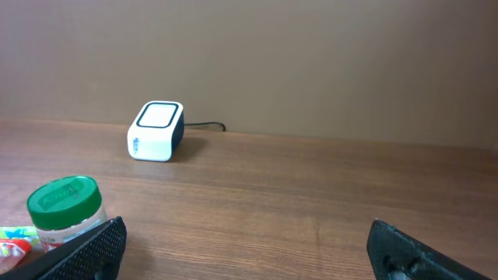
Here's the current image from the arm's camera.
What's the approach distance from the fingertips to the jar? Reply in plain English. Around 125 millimeters to go.
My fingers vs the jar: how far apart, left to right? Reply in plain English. 181 millimeters to the left to line up with the jar.
